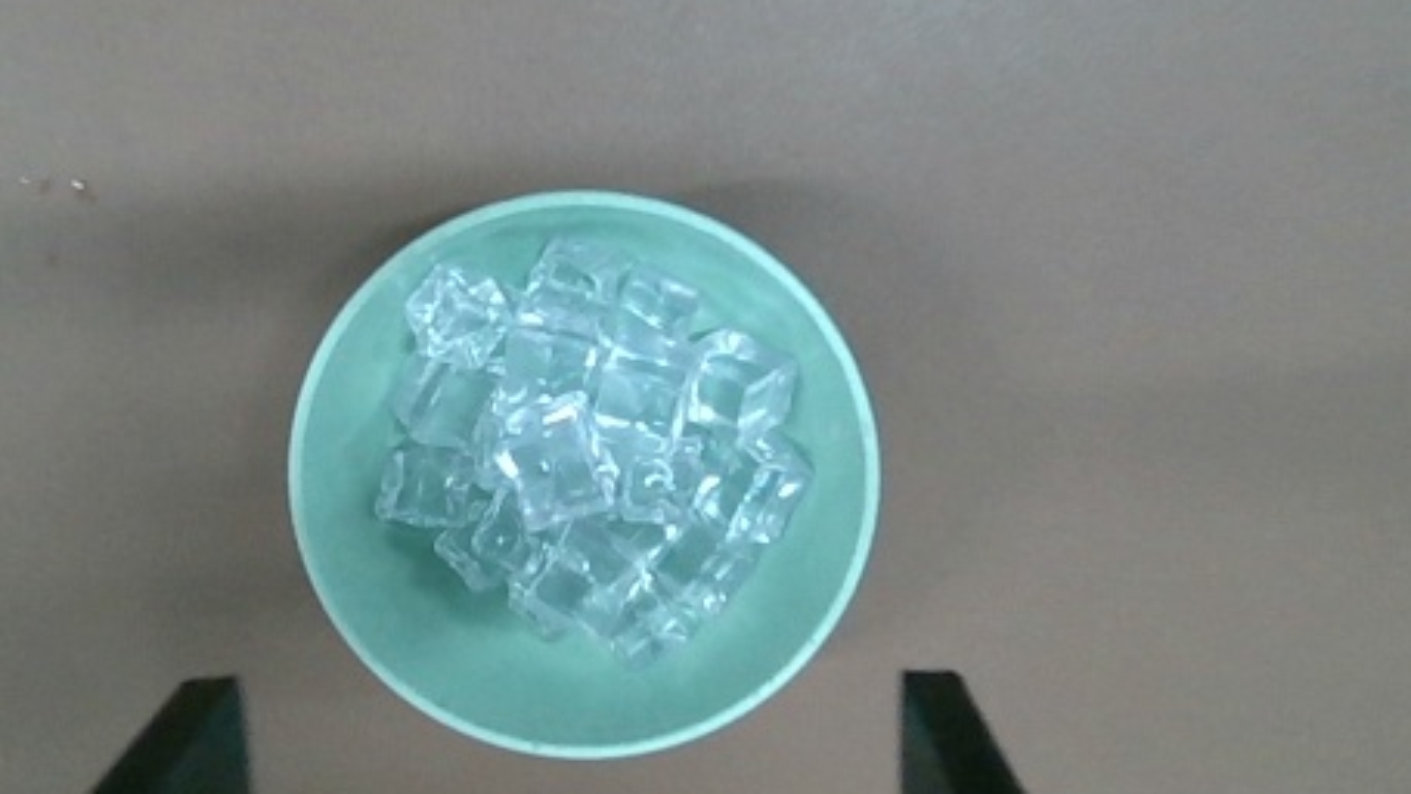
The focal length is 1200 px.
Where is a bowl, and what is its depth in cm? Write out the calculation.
Position in the image: (454, 652)
Endpoints: (289, 476), (879, 476)
Size in the image = 879 - 289 = 590 px
Real size ~ 13.5 cm
Distance from the camera = focal length * real size / size in the image = 1200 * 13.5 / 590 = 27.5 cm
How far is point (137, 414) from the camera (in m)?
0.323
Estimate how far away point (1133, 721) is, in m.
0.338
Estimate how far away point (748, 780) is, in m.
0.341
